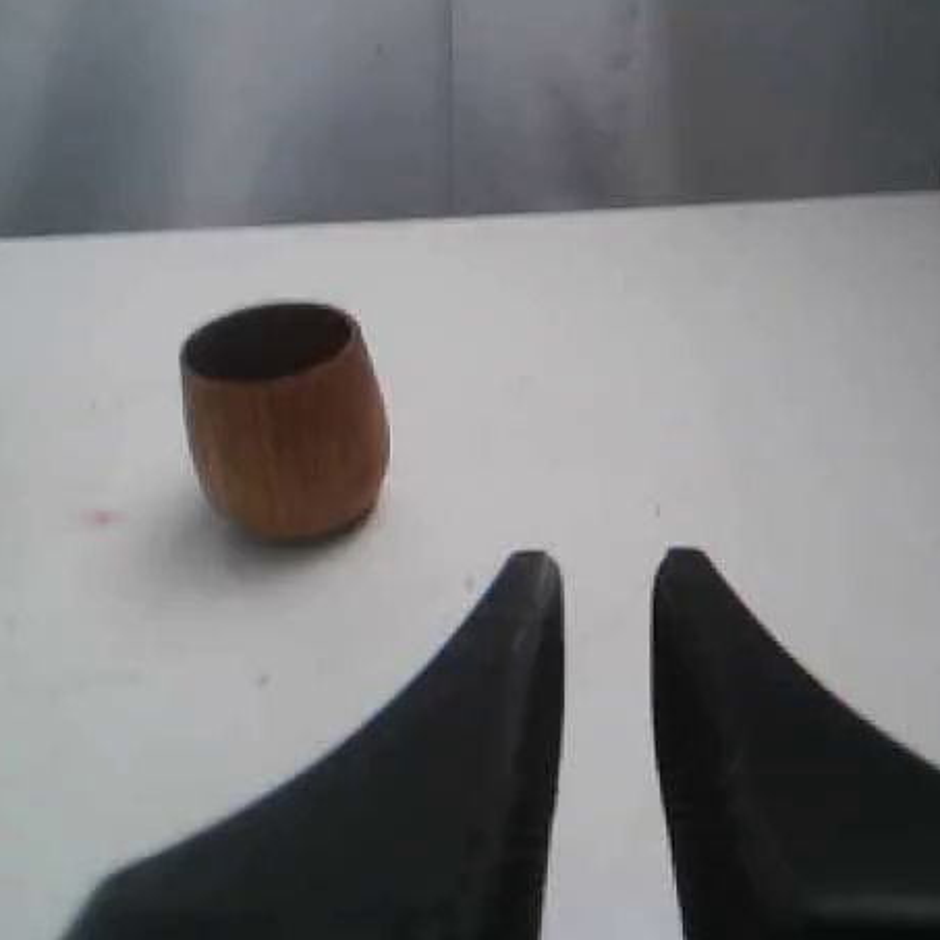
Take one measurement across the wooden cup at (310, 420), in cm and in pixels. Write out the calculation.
Actual size ≈ 7.6 cm
Opposite edges: (190, 440), (385, 408)
Apparent size = √((385 - 190)² + (440 - 408)²) = 198 px
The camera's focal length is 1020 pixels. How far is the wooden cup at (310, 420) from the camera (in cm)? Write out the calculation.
Depth = focal length × actual size / apparent size = 1020 × 7.6 / 198 = 39.2 cm
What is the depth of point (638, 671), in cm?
35.3
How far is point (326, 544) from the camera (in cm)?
41.1
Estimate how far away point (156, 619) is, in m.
0.378
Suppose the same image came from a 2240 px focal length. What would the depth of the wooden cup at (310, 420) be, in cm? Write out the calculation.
Depth = focal length × actual size / apparent size = 2240 × 7.6 / 198 = 86.0 cm
